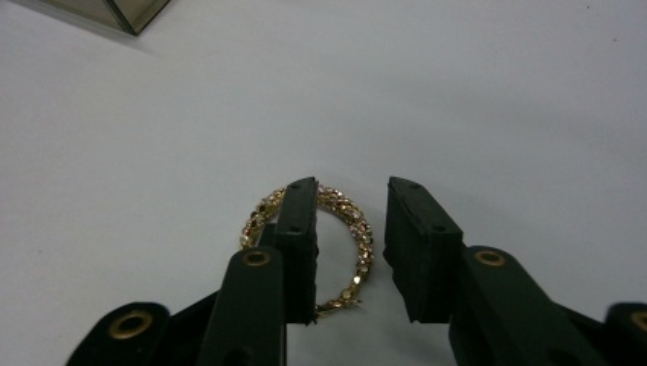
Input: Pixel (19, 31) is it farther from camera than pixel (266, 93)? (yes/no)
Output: yes
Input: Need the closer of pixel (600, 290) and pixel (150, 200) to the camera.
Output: pixel (600, 290)
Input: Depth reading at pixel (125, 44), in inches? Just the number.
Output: 6.6
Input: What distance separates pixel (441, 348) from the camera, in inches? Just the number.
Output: 3.9
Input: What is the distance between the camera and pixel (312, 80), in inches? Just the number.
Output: 5.9
